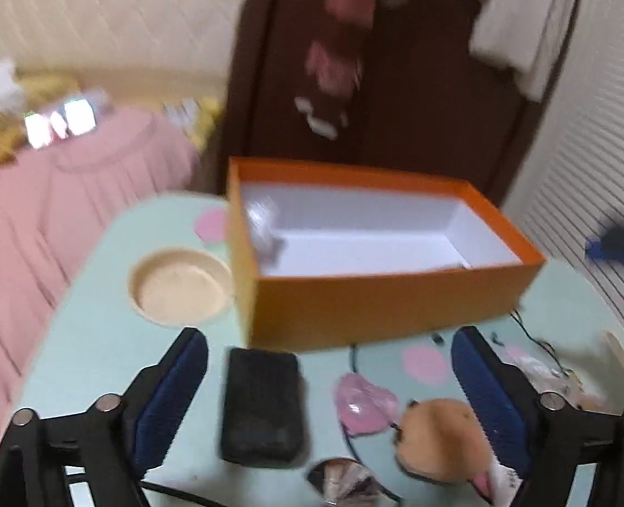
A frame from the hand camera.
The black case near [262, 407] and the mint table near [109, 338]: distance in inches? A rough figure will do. Close to 4 inches.
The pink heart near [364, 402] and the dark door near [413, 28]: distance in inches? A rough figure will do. Close to 30 inches.
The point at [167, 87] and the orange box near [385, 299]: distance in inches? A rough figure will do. Close to 30 inches.
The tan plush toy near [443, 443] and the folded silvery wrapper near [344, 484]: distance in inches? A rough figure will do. Close to 2 inches.
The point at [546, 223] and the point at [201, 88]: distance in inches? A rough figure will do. Close to 37 inches.
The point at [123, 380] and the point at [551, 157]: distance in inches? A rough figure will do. Close to 39 inches.
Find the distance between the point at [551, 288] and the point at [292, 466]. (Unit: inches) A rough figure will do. ~14 inches
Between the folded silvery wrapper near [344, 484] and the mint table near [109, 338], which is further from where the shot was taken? That's the mint table.
